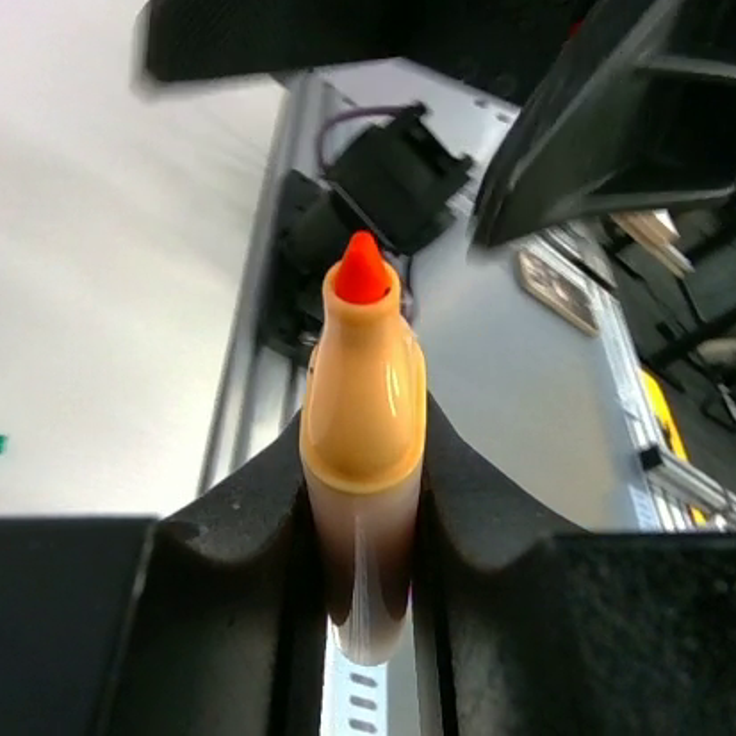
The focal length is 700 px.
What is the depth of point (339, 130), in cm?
72.7
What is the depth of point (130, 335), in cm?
40.0
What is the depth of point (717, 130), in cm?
13.5
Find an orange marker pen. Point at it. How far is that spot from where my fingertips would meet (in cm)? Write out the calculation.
Where the fingertips would meet: pixel (365, 399), depth ~ 14.9 cm
Orange marker pen: pixel (366, 398), depth ~ 7.0 cm
Forward = object depth - fingertip depth = 7.0 - 14.9 = -7.9 cm
Right of the fingertips ~ 0.1 cm
Down from the fingertips ~ -1.0 cm
Total distance = sqrt(forward**2 + right**2 + down**2) = sqrt((-7.9)**2 + 0.1**2 + (-1.0)**2) = 8.0 cm
